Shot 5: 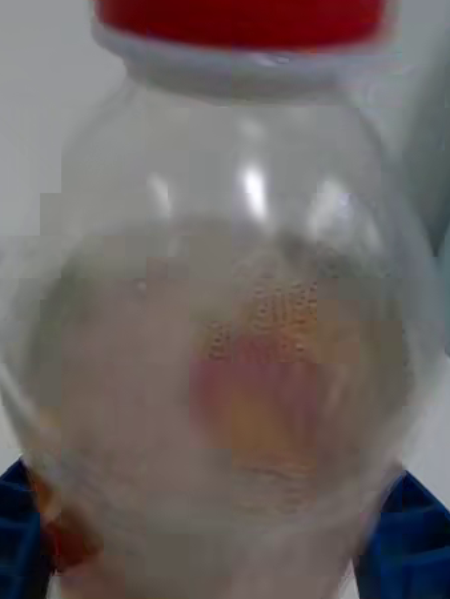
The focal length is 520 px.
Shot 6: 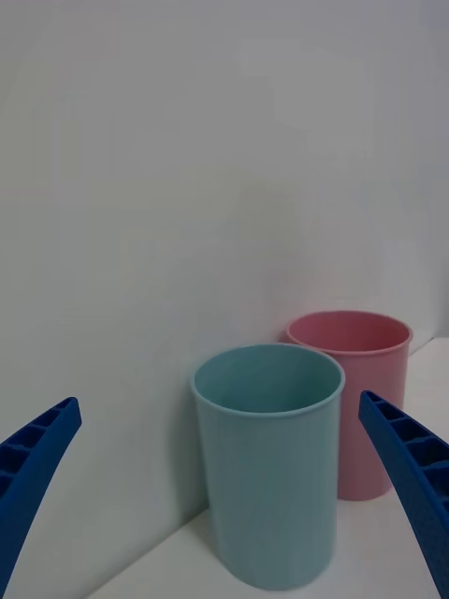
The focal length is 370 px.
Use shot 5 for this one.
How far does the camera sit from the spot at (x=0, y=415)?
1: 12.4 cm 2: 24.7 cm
2
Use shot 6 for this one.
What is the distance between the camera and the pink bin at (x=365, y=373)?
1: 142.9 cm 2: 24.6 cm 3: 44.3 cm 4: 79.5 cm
3
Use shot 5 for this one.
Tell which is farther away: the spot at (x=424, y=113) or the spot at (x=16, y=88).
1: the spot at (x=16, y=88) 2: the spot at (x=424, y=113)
2
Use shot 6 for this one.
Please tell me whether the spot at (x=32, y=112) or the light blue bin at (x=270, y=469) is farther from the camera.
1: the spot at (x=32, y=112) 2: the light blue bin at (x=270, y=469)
2
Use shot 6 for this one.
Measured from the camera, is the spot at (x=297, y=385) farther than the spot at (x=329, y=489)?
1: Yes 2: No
1
